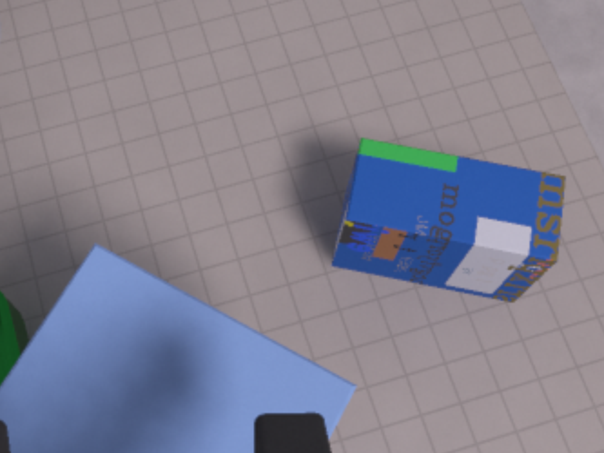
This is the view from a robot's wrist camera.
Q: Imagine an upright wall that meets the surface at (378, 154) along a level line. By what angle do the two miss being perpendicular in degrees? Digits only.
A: 0
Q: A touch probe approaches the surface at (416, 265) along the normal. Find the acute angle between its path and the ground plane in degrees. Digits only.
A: 0
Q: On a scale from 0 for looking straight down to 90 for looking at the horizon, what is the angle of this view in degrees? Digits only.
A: 22
